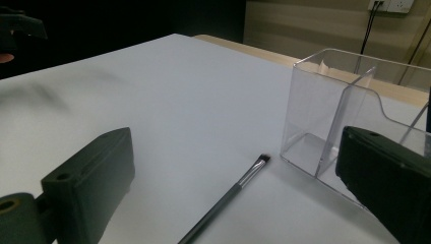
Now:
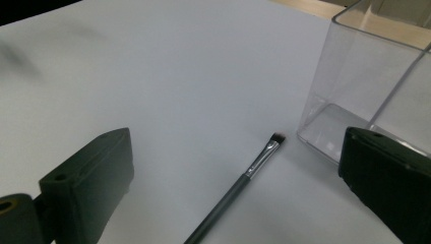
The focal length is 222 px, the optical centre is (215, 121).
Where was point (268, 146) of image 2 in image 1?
[257, 163]
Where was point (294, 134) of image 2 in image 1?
[277, 155]
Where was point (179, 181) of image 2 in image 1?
[182, 189]
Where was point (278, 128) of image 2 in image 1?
[264, 151]
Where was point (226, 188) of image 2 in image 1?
[221, 195]
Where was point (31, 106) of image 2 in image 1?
[57, 131]
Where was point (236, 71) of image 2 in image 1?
[231, 109]
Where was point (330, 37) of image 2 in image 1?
[295, 76]
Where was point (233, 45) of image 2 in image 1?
[229, 89]
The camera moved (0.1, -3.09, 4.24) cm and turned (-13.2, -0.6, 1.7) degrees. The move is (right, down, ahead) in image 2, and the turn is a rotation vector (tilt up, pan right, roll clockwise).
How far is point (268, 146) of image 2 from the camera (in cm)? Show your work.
In image 1: (257, 163)
Lens distortion: small
Corrected for the turn = (257, 163) rotated by (13.2, 0.6, -1.7) degrees = (259, 110)
Parallax in y = 110 − 146 = -36 px
Pixels from centre = 110 − 121 = -11 px
Depth = (focal length × move down − pixels from centre × move ahead) ÷ parallax = (222 × (-3.09) − (-11) × 4.24) ÷ (-36) = (-685.98 − (-46.64)) ÷ (-36) = -639.34 ÷ (-36) = 17.8 cm
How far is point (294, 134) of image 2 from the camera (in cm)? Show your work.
In image 1: (277, 155)
Lens distortion: small
Corrected for the turn = (277, 155) rotated by (13.2, 0.6, -1.7) degrees = (279, 102)
Parallax in y = 102 − 134 = -32 px
Pixels from centre = 102 − 121 = -19 px
Depth = (focal length × move down − pixels from centre × move ahead) ÷ parallax = (222 × (-3.09) − (-19) × 4.24) ÷ (-32) = (-685.98 − (-80.56)) ÷ (-32) = -605.42 ÷ (-32) = 18.9 cm
